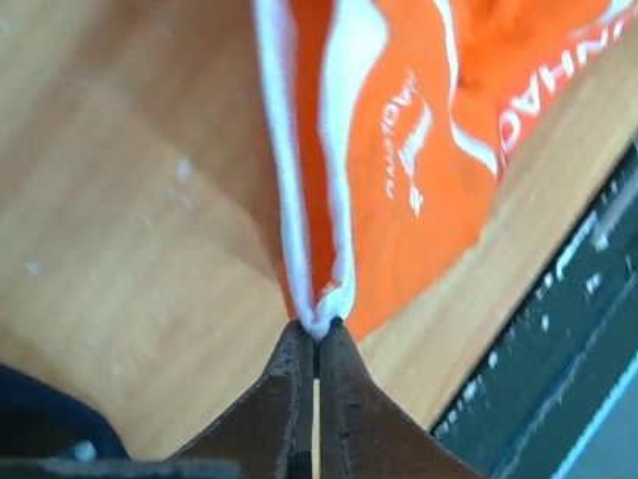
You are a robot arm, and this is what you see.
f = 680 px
Who's farther from the camera here, pixel (532, 120) or pixel (30, 401)?

pixel (532, 120)

Can you tell me which is farther away, pixel (78, 387) or pixel (404, 177)?

pixel (78, 387)

how far away is pixel (11, 164) from the camera in this shot
Give it in m. Roughly is fine. Leave out the unit.

0.25

Report the depth value at pixel (382, 408). Give it in m. Roughly is fine. Leave out the unit.

0.10

Now find how far pixel (78, 387) is from pixel (382, 408). Give it in m. Roughly is fine. Leave out the unit.

0.22

